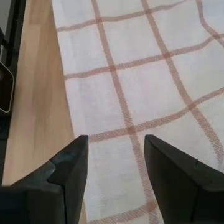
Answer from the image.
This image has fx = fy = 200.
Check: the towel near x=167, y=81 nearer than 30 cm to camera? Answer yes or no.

yes

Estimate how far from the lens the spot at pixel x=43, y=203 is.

around 4.1 cm

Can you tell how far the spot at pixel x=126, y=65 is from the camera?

around 20.3 cm

